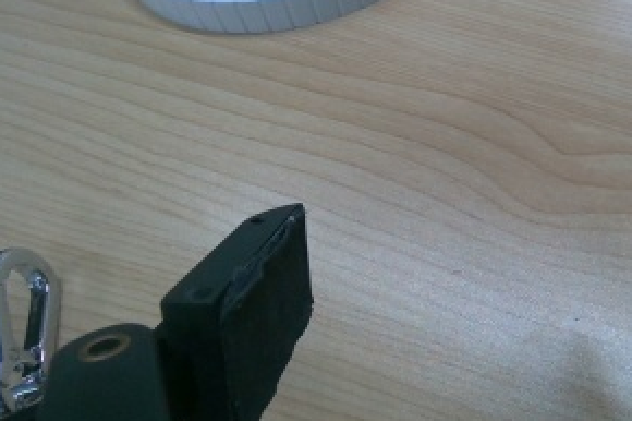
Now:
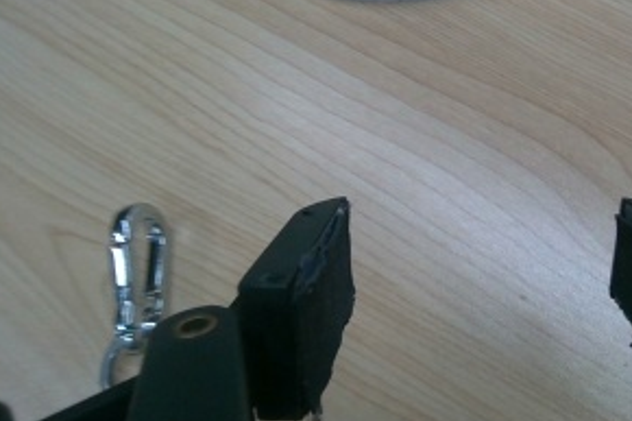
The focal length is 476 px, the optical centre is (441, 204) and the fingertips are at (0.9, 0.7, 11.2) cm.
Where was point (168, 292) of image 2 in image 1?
[55, 347]
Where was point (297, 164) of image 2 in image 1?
[202, 189]
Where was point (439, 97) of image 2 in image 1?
[343, 102]
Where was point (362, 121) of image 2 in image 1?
[268, 137]
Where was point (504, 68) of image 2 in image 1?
[404, 67]
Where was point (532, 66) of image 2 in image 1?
[431, 61]
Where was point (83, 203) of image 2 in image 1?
out of view
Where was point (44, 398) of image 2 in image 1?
out of view
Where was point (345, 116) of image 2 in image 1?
[249, 136]
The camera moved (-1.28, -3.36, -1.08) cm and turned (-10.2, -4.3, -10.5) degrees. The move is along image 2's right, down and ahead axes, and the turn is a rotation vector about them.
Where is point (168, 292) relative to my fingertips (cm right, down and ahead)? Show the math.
In image 1: (55, 347)
Lens distortion: small
Corrected for the turn = (55, 347) rotated by (10.2, 4.3, 10.5) degrees = (108, 191)
Shift in y = 191 - 292 = -101 px
Pixels from centre = 191 - 204 = -13 px
Depth = (focal length * move down - pixels from centre * move ahead) / shift = (476 * (-3.36) - (-13) * (-1.08)) / (-101) = (-1599.36 - 14.04) / (-101) = -1613.4 / (-101) = 16.0 cm
Right of the camera = (x - centre x) * depth / focal length = (168 - 441) * 16.0 / 476 = -9.2 cm
Down from the camera = (y - centre y) * depth / focal length = (292 - 204) * 16.0 / 476 = 3.0 cm
From the fingertips = (right, down, depth) - fingertips = (-9.2, 3.0, 16.0) - (0.9, 0.7, 11.2) = (-10.1, 2.3, 4.8) cm
Between the fingers? no
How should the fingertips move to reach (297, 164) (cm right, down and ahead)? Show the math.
In image 1: (202, 189)
Lens distortion: small
Corrected for the turn = (202, 189) rotated by (10.2, 4.3, 10.5) degrees = (253, 65)
Shift in y = 65 - 164 = -99 px
Pixels from centre = 65 - 204 = -139 px
Depth = (focal length * move down - pixels from centre * move ahead) / shift = (476 * (-3.36) - (-139) * (-1.08)) / (-99) = (-1599.36 - 150.12) / (-99) = -1749.48 / (-99) = 17.7 cm
Right of the camera = (x - centre x) * depth / focal length = (297 - 441) * 17.7 / 476 = -5.4 cm
Down from the camera = (y - centre y) * depth / focal length = (164 - 204) * 17.7 / 476 = -1.5 cm
From the fingertips = (right, down, depth) - fingertips = (-5.4, -1.5, 17.7) - (0.9, 0.7, 11.2) = (-6.3, -2.2, 6.5) cm
Between the fingers? no
